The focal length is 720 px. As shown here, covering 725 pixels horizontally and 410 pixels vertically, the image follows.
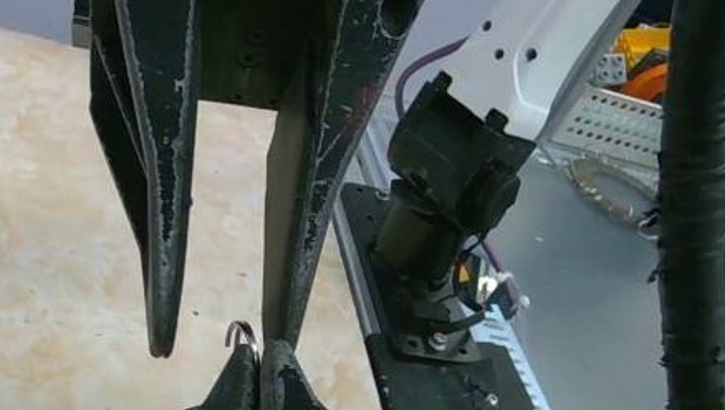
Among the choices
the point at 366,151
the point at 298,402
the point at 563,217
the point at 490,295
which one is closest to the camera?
the point at 298,402

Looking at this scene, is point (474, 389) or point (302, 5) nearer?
point (302, 5)

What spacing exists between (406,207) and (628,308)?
26.9 cm

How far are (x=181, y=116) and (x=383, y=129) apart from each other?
0.646 metres

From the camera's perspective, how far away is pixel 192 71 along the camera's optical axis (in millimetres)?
141

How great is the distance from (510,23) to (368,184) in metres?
0.240

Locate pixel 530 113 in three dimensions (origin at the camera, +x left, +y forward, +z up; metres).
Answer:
(-0.103, 0.473, 0.056)

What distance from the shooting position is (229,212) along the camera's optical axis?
1.807 ft

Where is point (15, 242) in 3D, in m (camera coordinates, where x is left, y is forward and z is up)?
(0.221, 0.430, -0.023)

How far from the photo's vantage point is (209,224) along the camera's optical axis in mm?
530

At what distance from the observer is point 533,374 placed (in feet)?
1.770

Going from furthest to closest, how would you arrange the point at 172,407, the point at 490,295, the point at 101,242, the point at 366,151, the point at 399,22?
the point at 366,151 → the point at 490,295 → the point at 101,242 → the point at 172,407 → the point at 399,22

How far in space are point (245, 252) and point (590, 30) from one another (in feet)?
0.877

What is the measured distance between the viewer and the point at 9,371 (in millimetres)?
355

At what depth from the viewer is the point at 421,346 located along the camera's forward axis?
1.641ft

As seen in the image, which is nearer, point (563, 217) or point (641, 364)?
point (641, 364)

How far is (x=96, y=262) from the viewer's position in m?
0.447

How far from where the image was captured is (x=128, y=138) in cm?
17.9

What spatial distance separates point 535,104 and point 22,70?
0.420m

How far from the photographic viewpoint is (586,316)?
0.640m

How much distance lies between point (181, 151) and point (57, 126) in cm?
45.8

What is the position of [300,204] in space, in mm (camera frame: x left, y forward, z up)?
(13, 150, 0)
